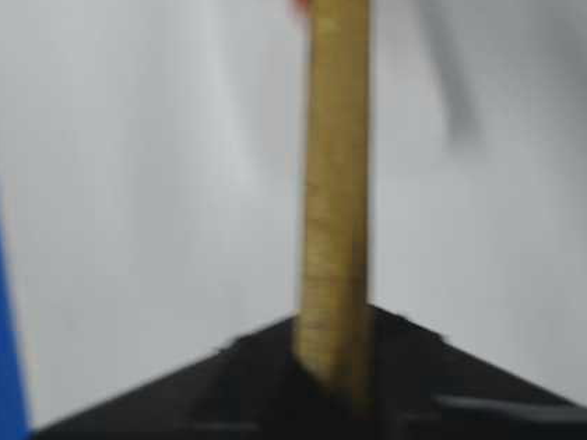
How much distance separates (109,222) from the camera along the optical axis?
0.308 m

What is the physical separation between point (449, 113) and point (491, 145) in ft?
0.060

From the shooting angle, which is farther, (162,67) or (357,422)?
(162,67)

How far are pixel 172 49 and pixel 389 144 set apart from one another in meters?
0.088

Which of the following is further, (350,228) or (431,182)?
(431,182)

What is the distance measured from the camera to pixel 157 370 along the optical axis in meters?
0.285

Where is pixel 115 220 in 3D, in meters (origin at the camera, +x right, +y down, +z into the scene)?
(-0.059, 0.000, 0.308)

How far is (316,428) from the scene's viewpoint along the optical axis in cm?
11.6

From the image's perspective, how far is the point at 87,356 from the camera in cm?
29.0

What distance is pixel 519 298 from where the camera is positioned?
0.279 m

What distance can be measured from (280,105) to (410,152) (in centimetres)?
4.8

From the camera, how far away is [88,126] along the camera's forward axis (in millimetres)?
323

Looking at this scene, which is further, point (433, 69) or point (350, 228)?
point (433, 69)

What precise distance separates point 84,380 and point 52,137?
0.089m

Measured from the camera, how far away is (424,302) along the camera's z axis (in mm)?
282

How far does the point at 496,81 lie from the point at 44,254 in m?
0.163

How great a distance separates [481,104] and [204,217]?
0.100 m

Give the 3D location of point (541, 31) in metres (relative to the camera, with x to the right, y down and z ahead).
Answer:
(0.085, -0.065, 0.313)

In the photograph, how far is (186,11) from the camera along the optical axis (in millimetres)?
335

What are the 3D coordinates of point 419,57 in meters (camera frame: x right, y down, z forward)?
(0.043, -0.055, 0.311)

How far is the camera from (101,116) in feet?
1.063
